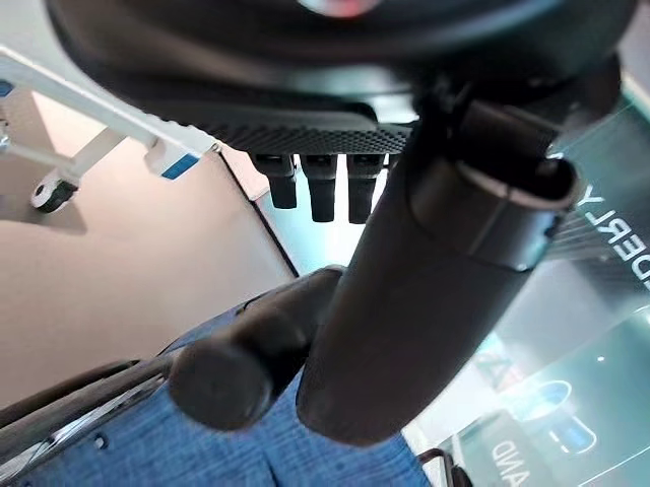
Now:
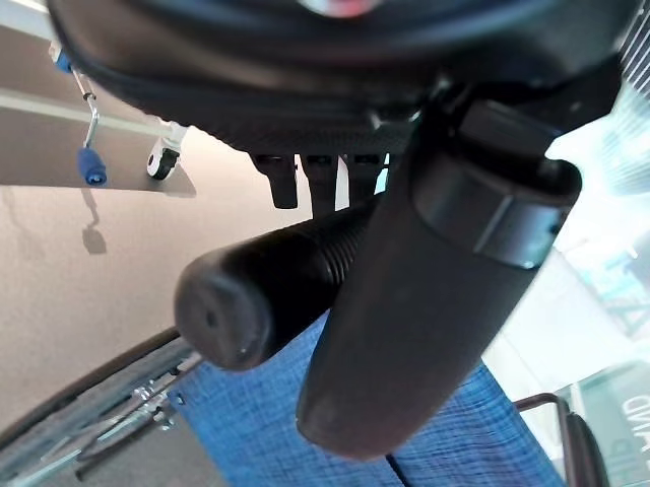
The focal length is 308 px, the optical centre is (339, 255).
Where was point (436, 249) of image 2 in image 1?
on the gripper
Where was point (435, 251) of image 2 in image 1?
on the gripper
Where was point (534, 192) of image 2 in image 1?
on the gripper
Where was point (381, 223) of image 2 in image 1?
on the gripper
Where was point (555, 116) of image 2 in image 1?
on the gripper
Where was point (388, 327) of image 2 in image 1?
on the gripper
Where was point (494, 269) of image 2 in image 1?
on the gripper
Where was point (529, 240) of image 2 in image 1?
on the gripper
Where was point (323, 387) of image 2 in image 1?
on the gripper
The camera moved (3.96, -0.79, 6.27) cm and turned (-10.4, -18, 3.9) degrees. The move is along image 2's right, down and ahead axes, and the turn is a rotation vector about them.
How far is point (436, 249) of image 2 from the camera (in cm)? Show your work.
In image 1: it moves with the camera, so can't triangulate
Depth ≈ 5.0 cm
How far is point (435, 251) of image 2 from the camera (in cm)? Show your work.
In image 1: it moves with the camera, so can't triangulate
Depth ≈ 5.0 cm
